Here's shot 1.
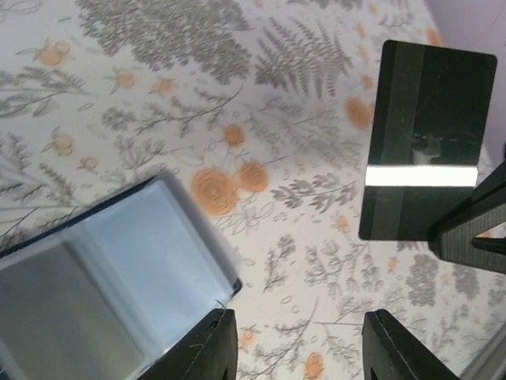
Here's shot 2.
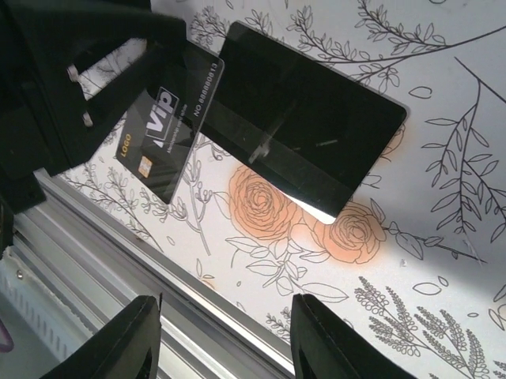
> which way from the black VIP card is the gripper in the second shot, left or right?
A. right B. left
A
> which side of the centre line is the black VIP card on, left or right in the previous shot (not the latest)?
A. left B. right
B
